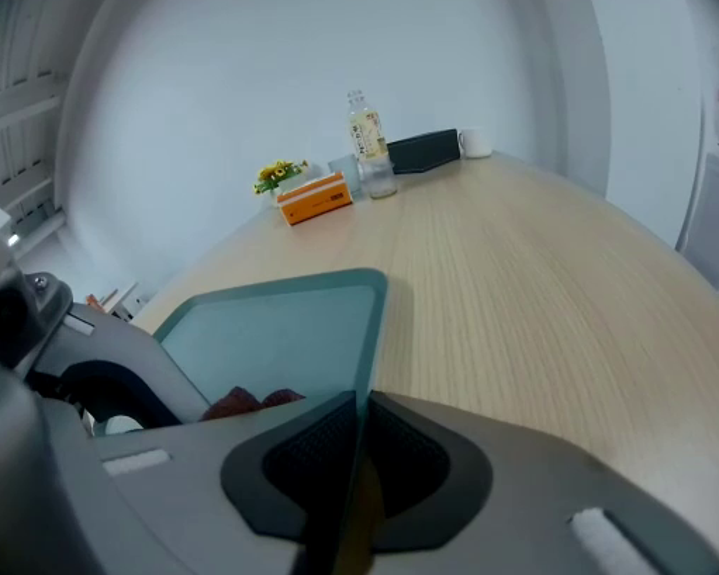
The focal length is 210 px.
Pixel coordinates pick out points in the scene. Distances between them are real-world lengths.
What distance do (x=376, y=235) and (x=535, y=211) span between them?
0.703 feet

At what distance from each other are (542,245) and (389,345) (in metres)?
0.178

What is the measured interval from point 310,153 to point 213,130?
1.769 feet

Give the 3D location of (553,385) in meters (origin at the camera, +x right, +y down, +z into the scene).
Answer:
(0.101, 0.052, 0.081)

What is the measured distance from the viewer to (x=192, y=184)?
38.58 inches

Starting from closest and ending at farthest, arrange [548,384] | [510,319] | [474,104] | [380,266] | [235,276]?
[548,384] < [510,319] < [380,266] < [235,276] < [474,104]

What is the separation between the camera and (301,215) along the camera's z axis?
1.512 feet

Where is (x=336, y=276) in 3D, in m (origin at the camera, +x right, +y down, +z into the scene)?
(-0.022, -0.011, 0.206)

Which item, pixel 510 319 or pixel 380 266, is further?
pixel 380 266

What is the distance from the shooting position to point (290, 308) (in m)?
0.205

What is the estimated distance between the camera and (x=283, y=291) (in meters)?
0.233

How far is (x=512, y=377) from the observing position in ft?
0.310

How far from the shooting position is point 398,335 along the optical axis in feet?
0.476

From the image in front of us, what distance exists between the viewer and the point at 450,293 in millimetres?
160

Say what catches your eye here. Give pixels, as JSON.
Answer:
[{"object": "cloth", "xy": [246, 402]}]

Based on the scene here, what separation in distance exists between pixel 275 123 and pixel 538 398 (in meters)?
1.089

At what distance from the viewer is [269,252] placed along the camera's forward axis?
381 mm

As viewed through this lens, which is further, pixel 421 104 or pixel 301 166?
pixel 301 166
